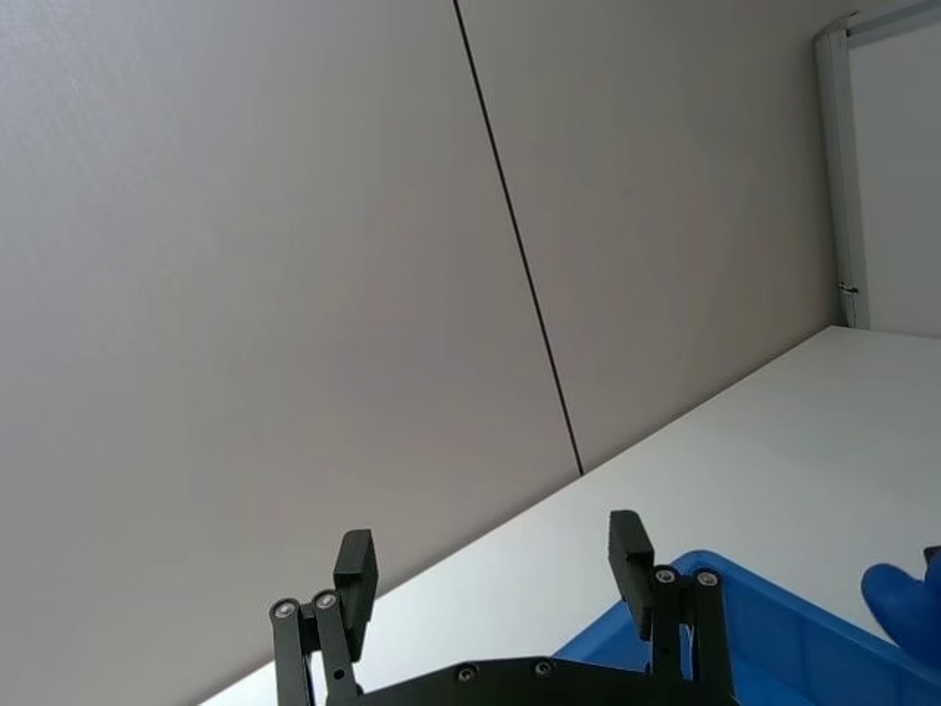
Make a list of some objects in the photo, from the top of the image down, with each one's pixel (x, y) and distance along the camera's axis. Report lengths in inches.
- white framed panel: [881, 91]; 23.7 in
- blue plastic bin: [788, 650]; 12.6 in

